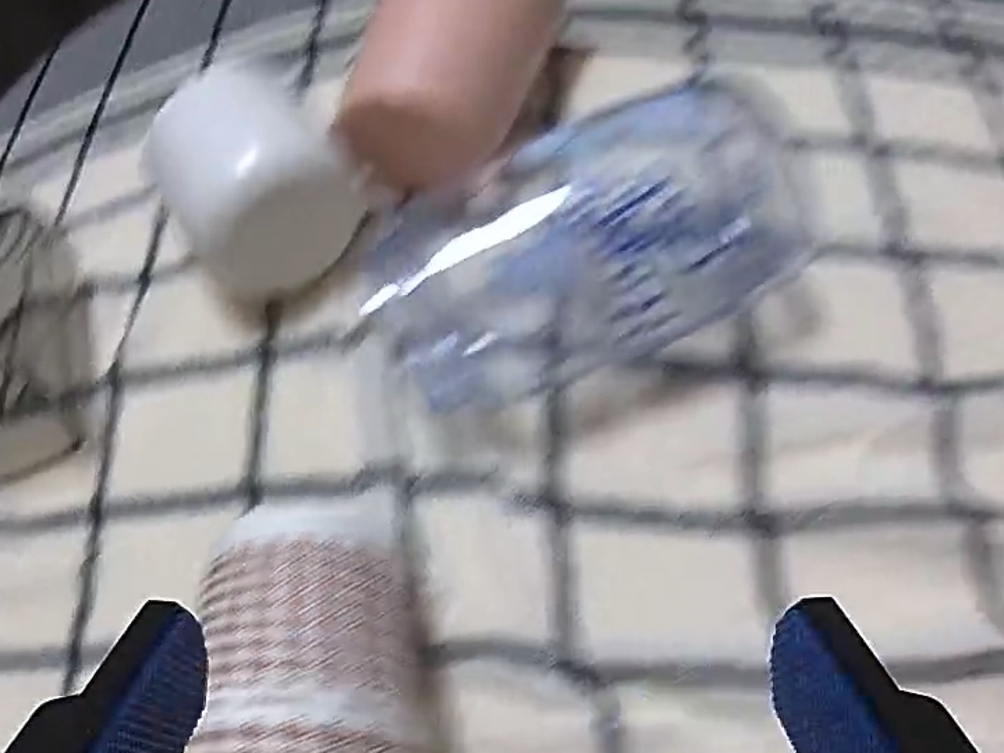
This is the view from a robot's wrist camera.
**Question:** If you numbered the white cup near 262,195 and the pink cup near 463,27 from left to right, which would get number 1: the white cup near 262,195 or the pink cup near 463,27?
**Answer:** the white cup

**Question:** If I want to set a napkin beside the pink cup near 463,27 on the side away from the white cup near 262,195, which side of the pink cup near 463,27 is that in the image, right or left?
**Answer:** right

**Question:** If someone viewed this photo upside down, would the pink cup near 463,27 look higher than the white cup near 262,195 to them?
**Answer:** no

